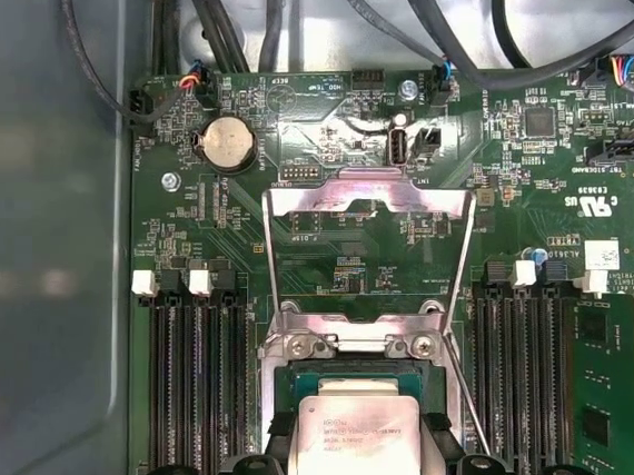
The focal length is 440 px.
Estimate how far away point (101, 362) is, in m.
0.16
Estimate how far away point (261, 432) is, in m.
0.17
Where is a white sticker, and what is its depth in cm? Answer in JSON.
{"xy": [600, 253], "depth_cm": 17.0}
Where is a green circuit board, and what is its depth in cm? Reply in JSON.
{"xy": [516, 147], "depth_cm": 17.3}
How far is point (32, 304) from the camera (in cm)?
12.3
